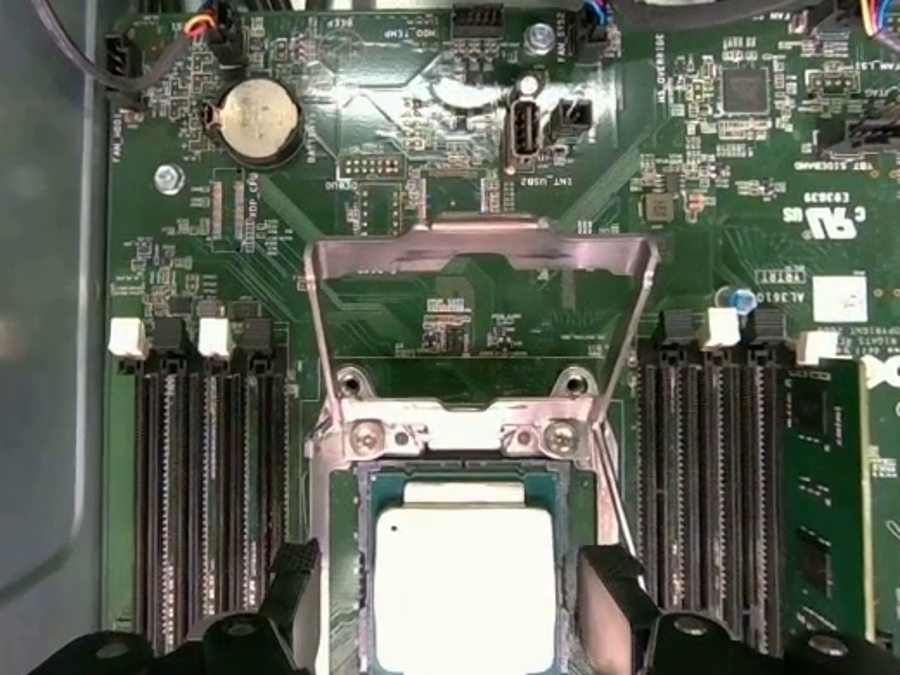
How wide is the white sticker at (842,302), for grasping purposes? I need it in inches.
0.5

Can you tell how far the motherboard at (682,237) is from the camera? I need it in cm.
17.1

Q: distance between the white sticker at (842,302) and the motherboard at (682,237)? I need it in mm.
43

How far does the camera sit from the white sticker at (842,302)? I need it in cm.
16.9

